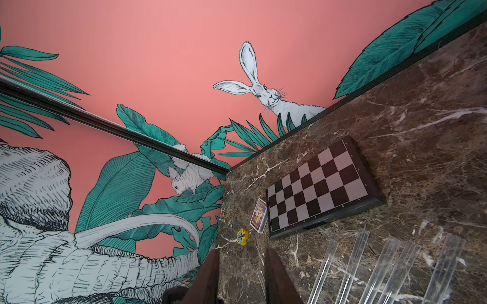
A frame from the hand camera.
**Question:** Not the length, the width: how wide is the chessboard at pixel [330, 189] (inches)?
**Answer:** 5.6 in

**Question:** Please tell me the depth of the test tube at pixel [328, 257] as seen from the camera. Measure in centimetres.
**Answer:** 34.9 cm

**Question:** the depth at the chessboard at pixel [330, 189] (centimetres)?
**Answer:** 36.6 cm

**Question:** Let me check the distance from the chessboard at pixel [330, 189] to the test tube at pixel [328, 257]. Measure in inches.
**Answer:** 5.0 in

